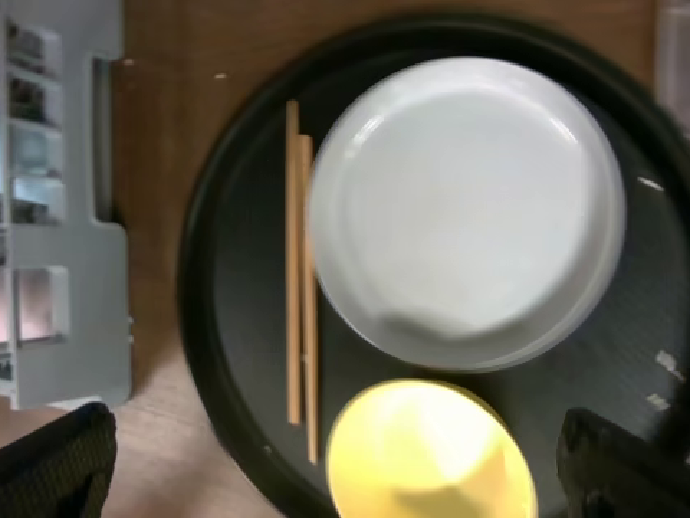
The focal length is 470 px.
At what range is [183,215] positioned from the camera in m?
0.40

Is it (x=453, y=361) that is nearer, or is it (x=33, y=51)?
(x=453, y=361)

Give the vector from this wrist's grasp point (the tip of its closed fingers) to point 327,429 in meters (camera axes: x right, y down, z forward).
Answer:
(-0.011, 0.092, 0.252)

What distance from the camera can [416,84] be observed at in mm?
293

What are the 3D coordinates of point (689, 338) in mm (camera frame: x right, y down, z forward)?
(183, 42, 251)

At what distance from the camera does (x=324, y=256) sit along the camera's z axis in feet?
1.07

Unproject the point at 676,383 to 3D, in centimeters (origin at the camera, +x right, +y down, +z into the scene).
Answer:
(17.9, 6.7, 25.5)

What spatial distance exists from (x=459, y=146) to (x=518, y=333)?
0.12 meters

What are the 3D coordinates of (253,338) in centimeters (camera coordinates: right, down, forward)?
(-7.3, 6.4, 37.2)

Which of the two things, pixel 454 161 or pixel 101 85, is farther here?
pixel 101 85

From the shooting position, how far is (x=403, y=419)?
31.5cm

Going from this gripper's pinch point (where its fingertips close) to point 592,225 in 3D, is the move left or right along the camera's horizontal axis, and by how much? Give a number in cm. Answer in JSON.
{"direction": "right", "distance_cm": 14.2}

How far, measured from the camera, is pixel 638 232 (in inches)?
10.25

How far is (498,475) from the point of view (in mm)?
290

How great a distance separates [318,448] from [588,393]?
7.49 inches

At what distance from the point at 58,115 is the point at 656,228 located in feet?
1.43

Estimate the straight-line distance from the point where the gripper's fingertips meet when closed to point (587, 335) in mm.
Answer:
229

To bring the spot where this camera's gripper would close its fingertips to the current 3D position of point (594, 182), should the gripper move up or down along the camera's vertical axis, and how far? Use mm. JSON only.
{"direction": "up", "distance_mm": 78}

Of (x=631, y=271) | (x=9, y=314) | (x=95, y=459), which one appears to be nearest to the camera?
(x=95, y=459)

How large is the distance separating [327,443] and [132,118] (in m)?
0.33

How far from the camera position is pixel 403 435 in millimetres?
318

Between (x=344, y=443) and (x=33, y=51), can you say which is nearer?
(x=344, y=443)

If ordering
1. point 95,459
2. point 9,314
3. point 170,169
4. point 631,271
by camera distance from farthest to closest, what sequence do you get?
point 170,169
point 9,314
point 631,271
point 95,459

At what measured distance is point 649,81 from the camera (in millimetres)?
259

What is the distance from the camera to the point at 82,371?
39.1 centimetres

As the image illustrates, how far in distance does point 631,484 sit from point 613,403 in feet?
0.75

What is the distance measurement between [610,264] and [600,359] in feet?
0.19
